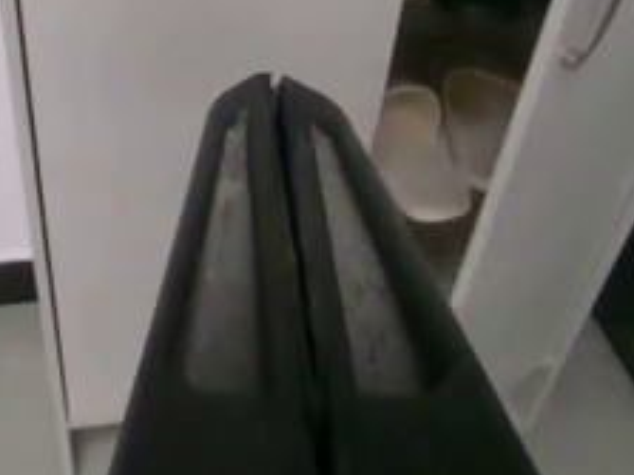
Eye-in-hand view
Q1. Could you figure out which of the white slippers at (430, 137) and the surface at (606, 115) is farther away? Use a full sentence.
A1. Between the white slippers at (430, 137) and the surface at (606, 115), the object deeper in the scene is the white slippers at (430, 137).

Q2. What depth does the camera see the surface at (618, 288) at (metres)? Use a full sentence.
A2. The z-distance from the camera to the surface at (618, 288) is 1.277 m.

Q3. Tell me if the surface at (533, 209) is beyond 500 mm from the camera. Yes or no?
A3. yes

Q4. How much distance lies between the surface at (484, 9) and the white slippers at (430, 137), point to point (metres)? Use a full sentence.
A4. distance from the surface at (484, 9) to the white slippers at (430, 137) is roughly 0.256 m

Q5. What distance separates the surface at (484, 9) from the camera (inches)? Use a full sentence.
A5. The range from the camera to the surface at (484, 9) is 28.3 in.

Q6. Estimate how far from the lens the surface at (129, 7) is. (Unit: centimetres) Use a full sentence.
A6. The surface at (129, 7) lies at roughly 59.1 cm from the camera.

